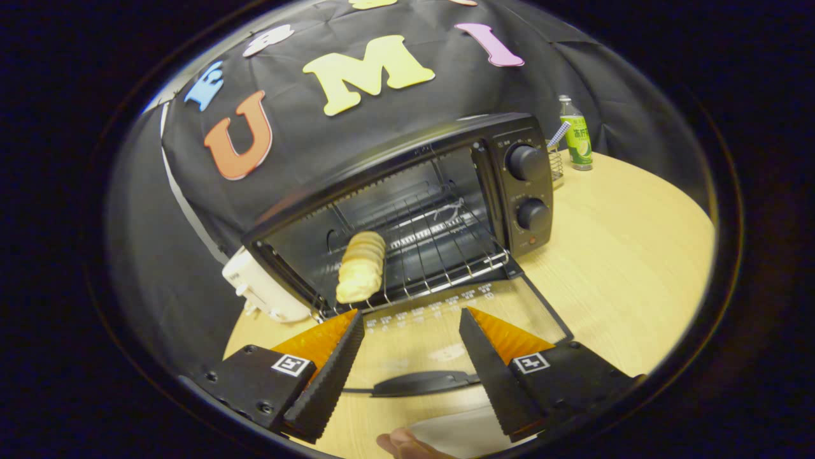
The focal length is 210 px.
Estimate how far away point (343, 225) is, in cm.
37.5
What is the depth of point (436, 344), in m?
0.19
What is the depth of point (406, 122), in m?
0.48
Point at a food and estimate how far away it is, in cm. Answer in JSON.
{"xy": [361, 266], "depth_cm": 18.9}
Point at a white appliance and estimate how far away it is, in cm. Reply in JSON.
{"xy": [264, 290], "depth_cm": 24.4}
